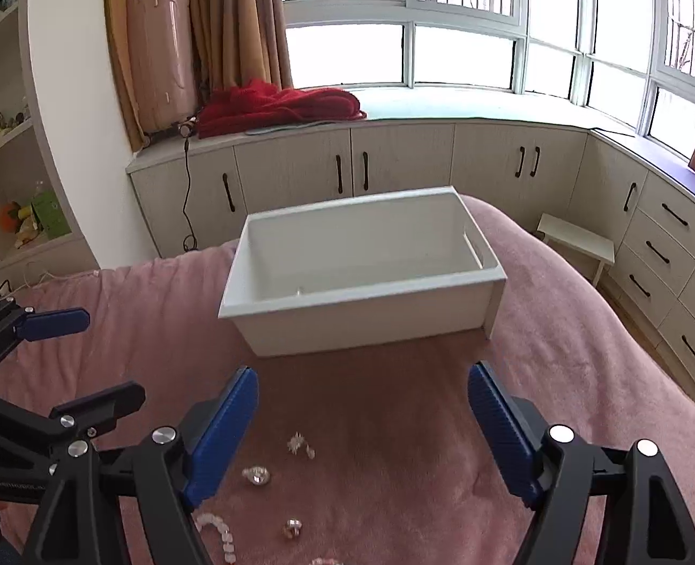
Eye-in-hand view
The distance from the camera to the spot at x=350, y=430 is 30.5 cm.
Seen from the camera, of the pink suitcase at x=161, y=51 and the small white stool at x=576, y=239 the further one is the small white stool.
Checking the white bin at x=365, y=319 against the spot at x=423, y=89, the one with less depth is the white bin at x=365, y=319.
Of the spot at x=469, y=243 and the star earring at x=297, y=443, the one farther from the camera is the spot at x=469, y=243.
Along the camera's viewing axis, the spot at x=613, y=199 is 98.7 cm out.
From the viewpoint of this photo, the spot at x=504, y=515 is 21.0 cm away.
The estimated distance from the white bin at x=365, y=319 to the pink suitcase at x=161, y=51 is 108.8 cm.
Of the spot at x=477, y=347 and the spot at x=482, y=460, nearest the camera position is the spot at x=482, y=460.
